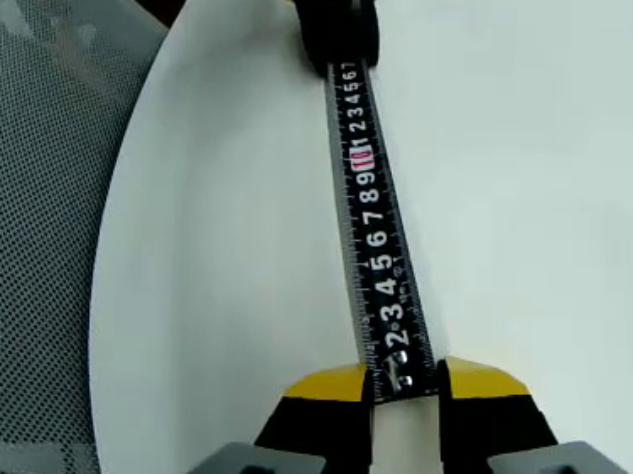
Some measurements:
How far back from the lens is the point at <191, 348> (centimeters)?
About 15.9 cm.
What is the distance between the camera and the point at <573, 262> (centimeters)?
Close to 12.4 cm.
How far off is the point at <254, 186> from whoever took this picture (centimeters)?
Its depth is about 18.5 cm.
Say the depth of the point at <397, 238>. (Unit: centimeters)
The camera is 14.2 cm from the point at <397, 238>.
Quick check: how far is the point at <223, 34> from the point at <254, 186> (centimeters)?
About 17.0 cm, straight-line.
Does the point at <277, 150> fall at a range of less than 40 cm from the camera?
Yes
